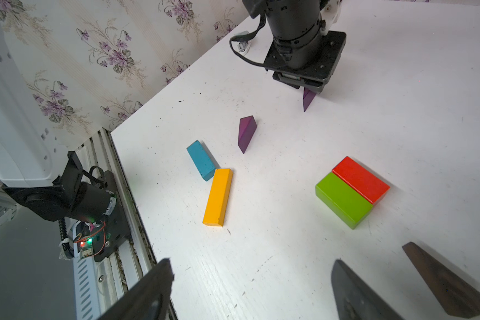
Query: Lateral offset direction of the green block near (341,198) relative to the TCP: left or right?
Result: right
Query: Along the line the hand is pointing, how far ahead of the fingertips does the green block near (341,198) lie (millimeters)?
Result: 125 mm
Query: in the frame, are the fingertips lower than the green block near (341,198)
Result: yes
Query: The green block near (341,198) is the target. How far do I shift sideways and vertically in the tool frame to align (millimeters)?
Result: right 115 mm; down 48 mm
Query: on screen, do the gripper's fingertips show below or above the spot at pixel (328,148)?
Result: below
